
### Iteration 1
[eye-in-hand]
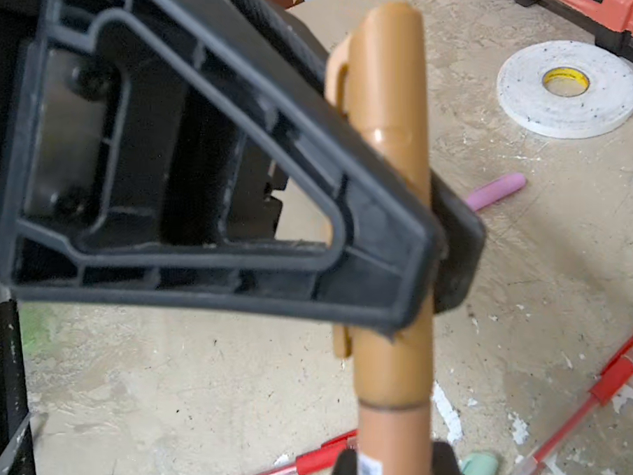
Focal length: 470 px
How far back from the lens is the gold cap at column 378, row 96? 0.069 metres
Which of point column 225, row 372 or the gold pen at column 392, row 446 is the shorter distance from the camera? The gold pen at column 392, row 446

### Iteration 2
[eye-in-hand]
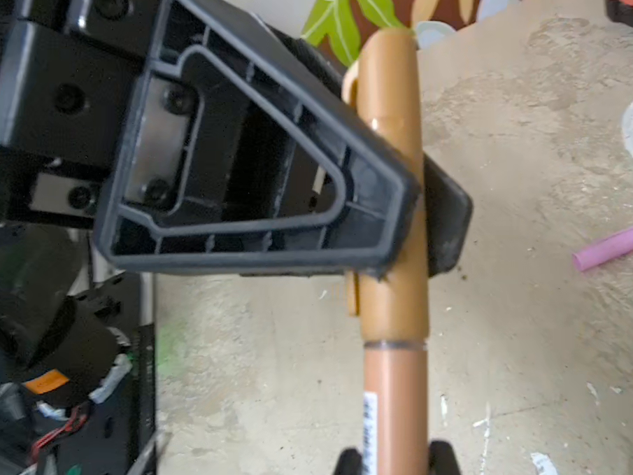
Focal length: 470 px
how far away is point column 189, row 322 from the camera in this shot 0.418 metres
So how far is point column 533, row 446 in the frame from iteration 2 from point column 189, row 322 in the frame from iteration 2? 0.279 metres
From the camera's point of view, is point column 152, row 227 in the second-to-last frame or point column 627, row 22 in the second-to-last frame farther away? Point column 627, row 22 in the second-to-last frame
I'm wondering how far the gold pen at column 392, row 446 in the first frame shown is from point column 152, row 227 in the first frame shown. 0.061 metres
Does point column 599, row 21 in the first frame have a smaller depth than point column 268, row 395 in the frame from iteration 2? No
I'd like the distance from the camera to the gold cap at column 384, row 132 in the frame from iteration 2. 0.087 metres
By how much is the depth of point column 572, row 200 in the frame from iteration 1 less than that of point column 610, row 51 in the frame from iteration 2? 0.112 metres
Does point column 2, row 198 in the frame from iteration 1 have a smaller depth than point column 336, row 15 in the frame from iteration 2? Yes
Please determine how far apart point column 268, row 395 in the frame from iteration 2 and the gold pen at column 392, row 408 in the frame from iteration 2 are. 0.275 metres
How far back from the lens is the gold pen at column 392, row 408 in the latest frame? 0.083 metres
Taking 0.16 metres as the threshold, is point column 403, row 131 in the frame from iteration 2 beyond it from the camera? No
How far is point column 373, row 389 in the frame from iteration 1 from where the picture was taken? 0.072 metres
